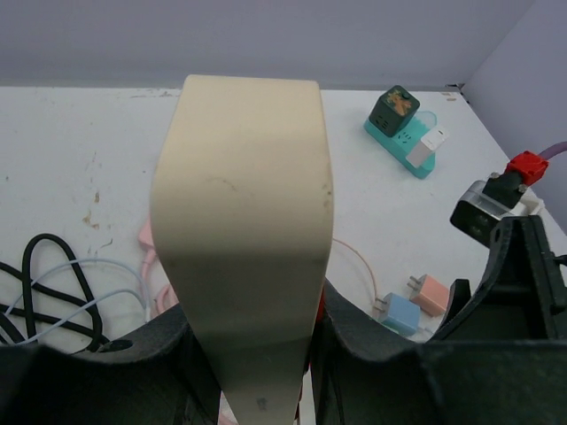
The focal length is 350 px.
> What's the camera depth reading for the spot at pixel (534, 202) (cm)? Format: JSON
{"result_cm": 22.6}
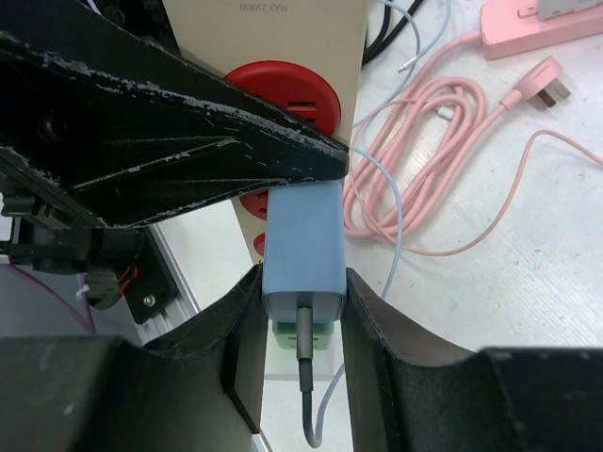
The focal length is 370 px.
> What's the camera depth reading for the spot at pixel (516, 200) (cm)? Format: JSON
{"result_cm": 31.5}
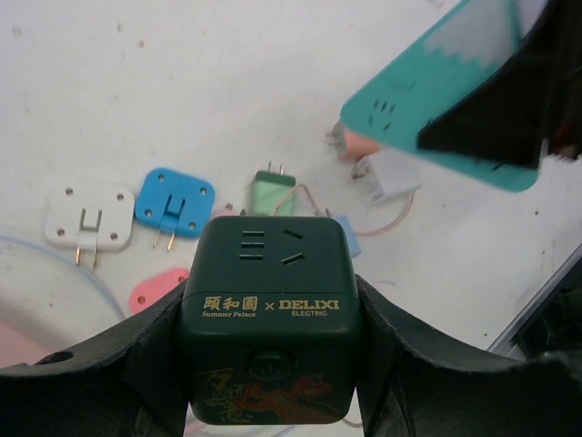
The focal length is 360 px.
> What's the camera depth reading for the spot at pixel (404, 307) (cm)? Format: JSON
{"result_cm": 38.9}
